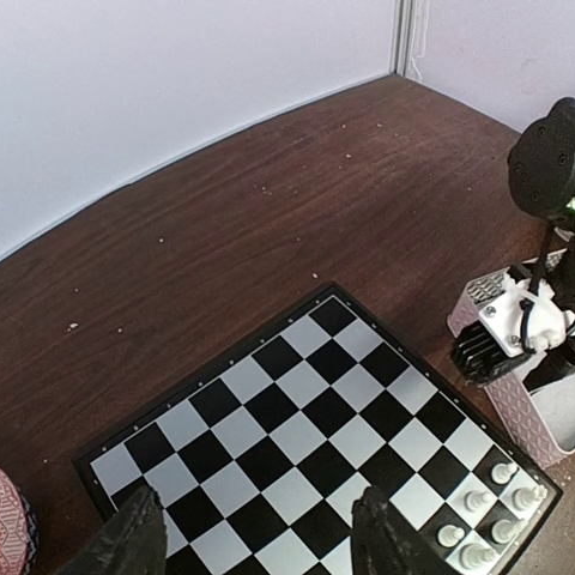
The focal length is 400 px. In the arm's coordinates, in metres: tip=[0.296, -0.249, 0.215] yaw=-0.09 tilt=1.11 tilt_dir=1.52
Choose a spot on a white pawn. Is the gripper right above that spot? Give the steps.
White pawn: pixel (476, 556)
Spot straight below the gripper: (278, 552)
Error right in the picture: about 0.140 m
Error up in the picture: about -0.020 m
Picture right, in the arm's axes = (cos(yaw), sin(yaw)) = (cos(-0.09), sin(-0.09)) = (0.996, -0.090)
Picture up, in the arm's axes = (-sin(yaw), cos(yaw)) = (0.090, 0.996)
Move = error right * picture right + error up * picture up = 0.140 * (0.996, -0.090) + (-0.020) * (0.090, 0.996) = (0.138, -0.033) m
Goal = tip + move = (0.296, -0.249) + (0.138, -0.033) = (0.434, -0.282) m
Distance to move = sqrt(0.138^2 + (-0.033)^2) = 0.142 m
Lined up (within 0.02 m)? 0.142 >= 0.02, so no
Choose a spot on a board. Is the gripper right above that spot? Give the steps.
Board: pixel (319, 410)
Spot straight below the gripper: (278, 552)
Error right in the picture: about 0.034 m
Error up in the picture: about 0.105 m
Picture right, in the arm's axes = (cos(yaw), sin(yaw)) = (cos(-0.09), sin(-0.09)) = (0.996, -0.090)
Picture up, in the arm's axes = (-sin(yaw), cos(yaw)) = (0.090, 0.996)
Move = error right * picture right + error up * picture up = 0.034 * (0.996, -0.090) + 0.105 * (0.090, 0.996) = (0.043, 0.102) m
Goal = tip + move = (0.296, -0.249) + (0.043, 0.102) = (0.339, -0.147) m
Distance to move = sqrt(0.043^2 + 0.102^2) = 0.111 m
Lined up (within 0.02 m)? 0.111 >= 0.02, so no
